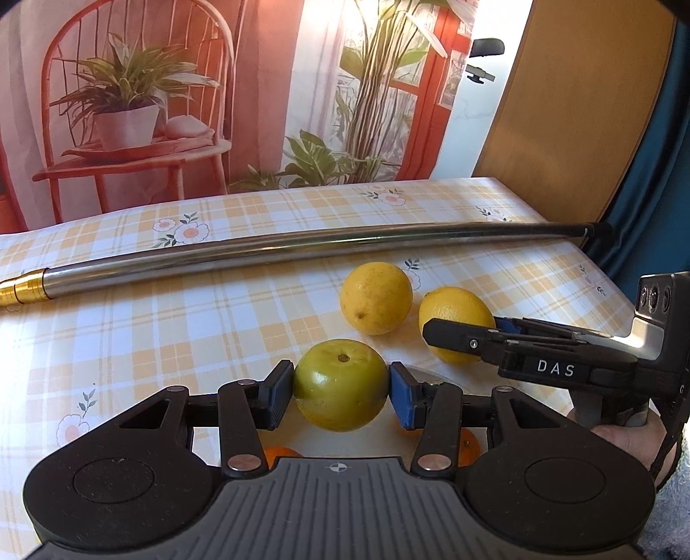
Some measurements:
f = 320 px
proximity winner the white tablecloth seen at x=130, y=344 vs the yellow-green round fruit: The yellow-green round fruit.
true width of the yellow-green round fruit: 4.1 centimeters.
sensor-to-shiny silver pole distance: 28.9 centimeters.
